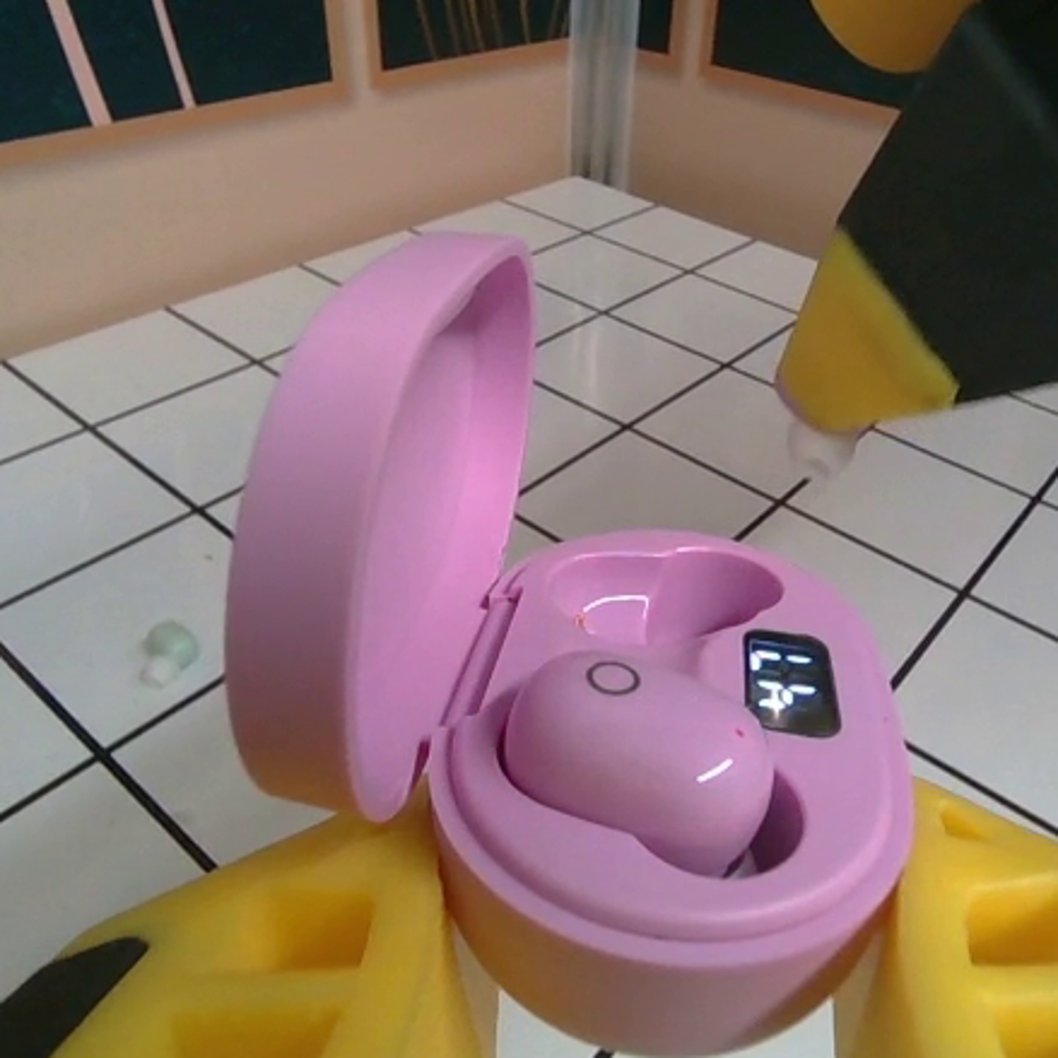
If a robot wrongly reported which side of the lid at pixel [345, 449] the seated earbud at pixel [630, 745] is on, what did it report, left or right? left
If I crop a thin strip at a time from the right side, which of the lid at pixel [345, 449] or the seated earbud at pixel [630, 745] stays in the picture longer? the lid
